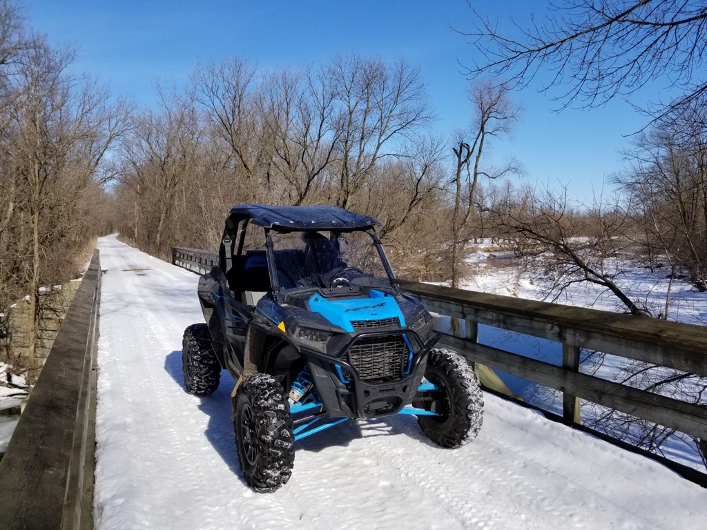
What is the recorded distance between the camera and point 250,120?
79.2 feet

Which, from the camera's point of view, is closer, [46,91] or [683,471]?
[683,471]

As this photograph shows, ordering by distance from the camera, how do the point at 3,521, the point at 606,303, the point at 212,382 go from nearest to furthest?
1. the point at 3,521
2. the point at 212,382
3. the point at 606,303

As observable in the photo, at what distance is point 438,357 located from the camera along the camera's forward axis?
4.09m

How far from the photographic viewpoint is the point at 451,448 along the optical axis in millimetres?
4027

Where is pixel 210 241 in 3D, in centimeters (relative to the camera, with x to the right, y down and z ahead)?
(-688, -115, 2448)

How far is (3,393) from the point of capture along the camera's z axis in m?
12.2

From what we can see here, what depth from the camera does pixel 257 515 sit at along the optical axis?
3113 mm

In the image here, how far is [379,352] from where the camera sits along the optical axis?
350 centimetres

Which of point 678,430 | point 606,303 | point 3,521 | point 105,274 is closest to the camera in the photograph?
point 3,521

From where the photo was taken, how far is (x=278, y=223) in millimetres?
3994

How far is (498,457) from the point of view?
393 cm

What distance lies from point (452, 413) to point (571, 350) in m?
1.20

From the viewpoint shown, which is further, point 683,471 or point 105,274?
point 105,274

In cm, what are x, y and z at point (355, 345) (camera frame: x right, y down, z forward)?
(1, 54, 341)

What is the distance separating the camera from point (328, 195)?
23.1m

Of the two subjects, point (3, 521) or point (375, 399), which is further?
point (375, 399)

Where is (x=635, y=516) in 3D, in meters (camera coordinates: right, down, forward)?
(1.71, 1.52, 3.07)

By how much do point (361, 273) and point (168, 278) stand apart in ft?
50.6

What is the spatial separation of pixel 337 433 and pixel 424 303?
7.35 ft

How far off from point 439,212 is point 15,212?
54.6 ft

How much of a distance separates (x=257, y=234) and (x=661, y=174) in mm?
5988

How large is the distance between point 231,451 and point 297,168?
2025 centimetres
